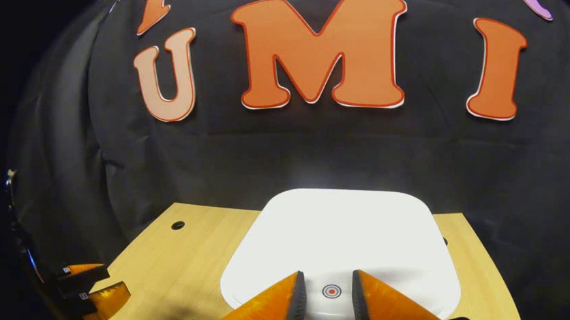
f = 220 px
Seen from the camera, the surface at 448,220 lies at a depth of 19.5 in.
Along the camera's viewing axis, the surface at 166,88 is 20.2 in out.
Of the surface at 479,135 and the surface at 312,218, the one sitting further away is the surface at 479,135.
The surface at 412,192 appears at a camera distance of 19.0 in.
